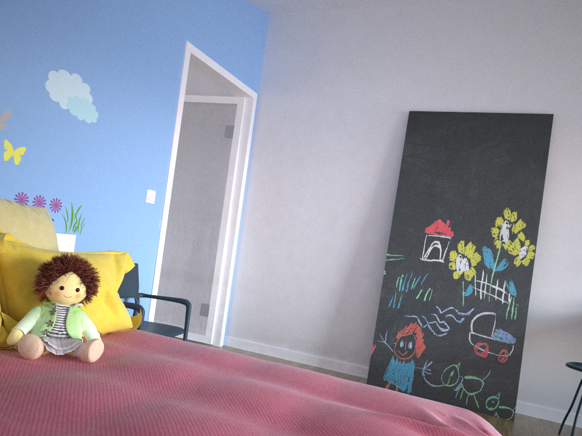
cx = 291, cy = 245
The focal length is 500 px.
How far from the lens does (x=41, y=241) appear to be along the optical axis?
78.6 inches

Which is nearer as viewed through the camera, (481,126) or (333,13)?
(481,126)

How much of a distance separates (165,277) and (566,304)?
306 cm

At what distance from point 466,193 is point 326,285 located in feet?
4.07

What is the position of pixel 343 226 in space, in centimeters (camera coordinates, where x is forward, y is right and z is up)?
(390, 40, 15)

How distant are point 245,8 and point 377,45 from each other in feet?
3.47

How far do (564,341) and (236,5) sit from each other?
10.8 feet

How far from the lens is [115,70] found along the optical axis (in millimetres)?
2735

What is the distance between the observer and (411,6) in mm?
3792

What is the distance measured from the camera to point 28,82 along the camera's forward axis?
2.26 m

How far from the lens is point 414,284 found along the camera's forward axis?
11.5 ft

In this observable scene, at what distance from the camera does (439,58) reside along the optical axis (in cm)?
369

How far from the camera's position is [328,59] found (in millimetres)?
4023

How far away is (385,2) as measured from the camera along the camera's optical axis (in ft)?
12.3

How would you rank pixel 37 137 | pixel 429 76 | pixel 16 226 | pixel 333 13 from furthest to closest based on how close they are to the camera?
pixel 333 13 → pixel 429 76 → pixel 37 137 → pixel 16 226

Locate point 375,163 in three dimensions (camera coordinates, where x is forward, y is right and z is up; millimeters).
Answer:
(3829, 647, 628)

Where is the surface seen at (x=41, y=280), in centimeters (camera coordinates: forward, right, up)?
(158, -78, -11)

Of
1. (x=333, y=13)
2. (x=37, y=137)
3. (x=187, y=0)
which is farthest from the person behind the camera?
(x=333, y=13)

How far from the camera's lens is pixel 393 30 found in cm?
383

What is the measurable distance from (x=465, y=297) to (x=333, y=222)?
1136 millimetres

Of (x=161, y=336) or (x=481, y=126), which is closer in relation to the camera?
(x=161, y=336)

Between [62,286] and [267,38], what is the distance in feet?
10.9
